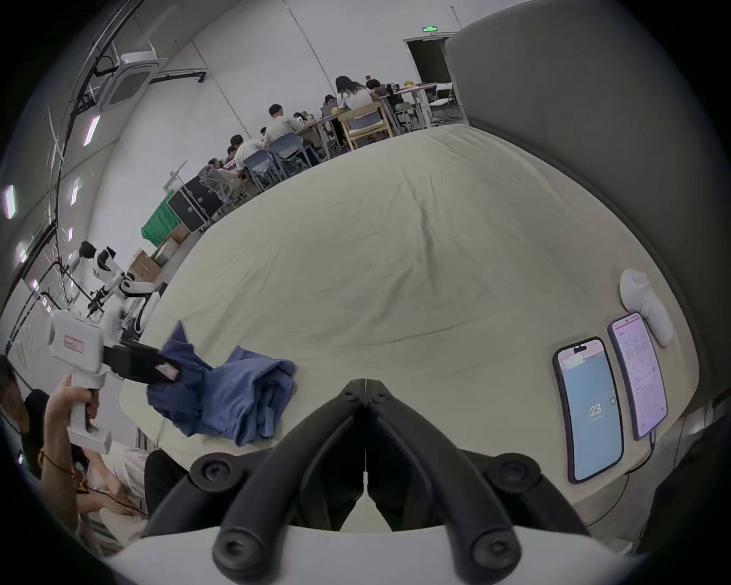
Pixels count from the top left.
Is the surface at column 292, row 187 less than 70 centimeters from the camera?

Nope

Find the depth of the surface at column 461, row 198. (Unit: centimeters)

42.6 centimeters

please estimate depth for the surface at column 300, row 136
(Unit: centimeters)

263.0 centimeters

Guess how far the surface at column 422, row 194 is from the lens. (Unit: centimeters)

48.9 centimeters

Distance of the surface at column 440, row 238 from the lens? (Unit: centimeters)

37.2 centimeters

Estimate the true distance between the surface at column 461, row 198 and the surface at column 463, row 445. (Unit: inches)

18.1 inches

